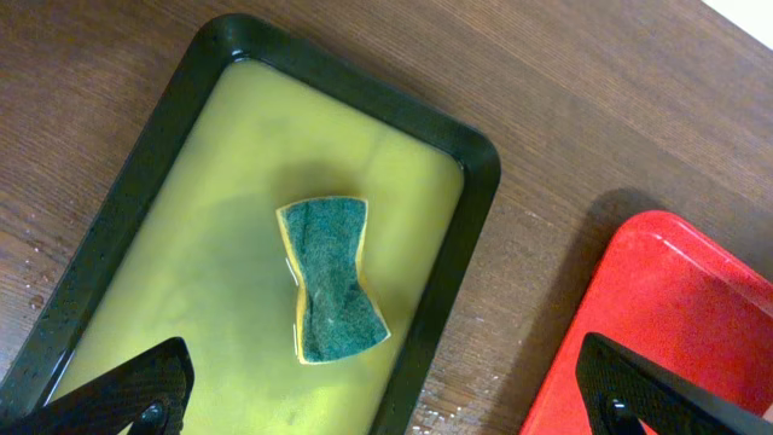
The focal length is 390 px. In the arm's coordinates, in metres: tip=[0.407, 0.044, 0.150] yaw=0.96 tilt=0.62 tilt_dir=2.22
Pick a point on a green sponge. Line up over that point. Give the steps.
Green sponge: at (339, 320)
Where the gripper would land: (336, 306)
Offset right in the image ≈ 0.002 m
Offset up in the image ≈ -0.008 m
Image right, in the arm's axes = (cos(yaw), sin(yaw)) = (cos(0.96), sin(0.96)) = (0.574, 0.819)
Image up, in the arm's axes = (-sin(yaw), cos(yaw)) = (-0.819, 0.574)
Move = offset right × image right + offset up × image up = 0.002 × (0.574, 0.819) + (-0.008) × (-0.819, 0.574) = (0.008, -0.003) m
Target = tip + move = (0.407, 0.044) + (0.008, -0.003) = (0.415, 0.041) m
Distance to move = √(0.008² + (-0.003)²) = 0.009 m
Lined up already (within 0.02 m)? 0.009 < 0.02, so yes
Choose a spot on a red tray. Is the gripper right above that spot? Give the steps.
Red tray: at (678, 301)
Where the gripper would land: (336, 306)
Offset right in the image ≈ 0.272 m
Offset up in the image ≈ -0.003 m
Image right, in the arm's axes = (cos(yaw), sin(yaw)) = (cos(0.96), sin(0.96)) = (0.574, 0.819)
Image up, in the arm's axes = (-sin(yaw), cos(yaw)) = (-0.819, 0.574)
Move = offset right × image right + offset up × image up = 0.272 × (0.574, 0.819) + (-0.003) × (-0.819, 0.574) = (0.159, 0.221) m
Target = tip + move = (0.407, 0.044) + (0.159, 0.221) = (0.566, 0.265) m
Distance to move = √(0.159² + 0.221²) = 0.272 m
Lined up (within 0.02 m)? 0.272 ≥ 0.02, so no
